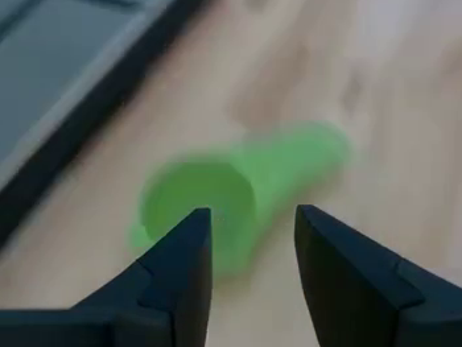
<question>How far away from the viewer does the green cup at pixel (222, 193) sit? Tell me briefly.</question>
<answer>The green cup at pixel (222, 193) sits 263 mm from the camera.</answer>
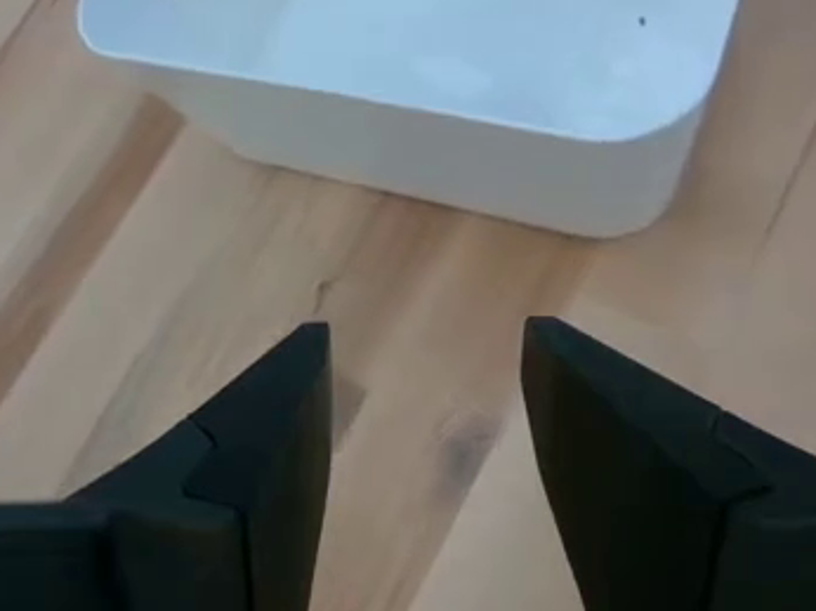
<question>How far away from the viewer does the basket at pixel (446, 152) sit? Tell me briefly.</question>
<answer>The basket at pixel (446, 152) sits 228 mm from the camera.</answer>
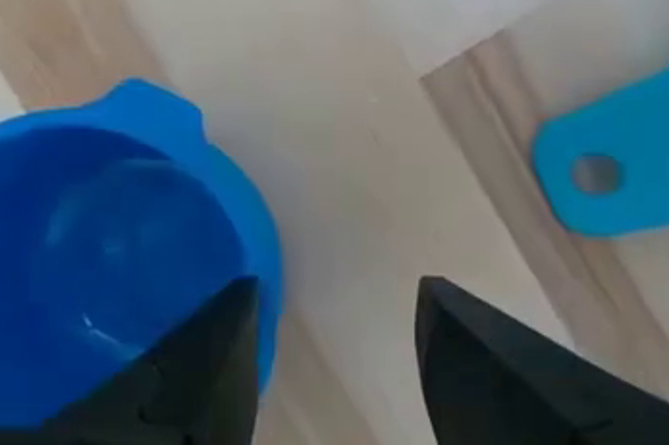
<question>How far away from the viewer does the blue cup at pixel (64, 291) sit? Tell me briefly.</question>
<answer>The blue cup at pixel (64, 291) sits 154 mm from the camera.</answer>
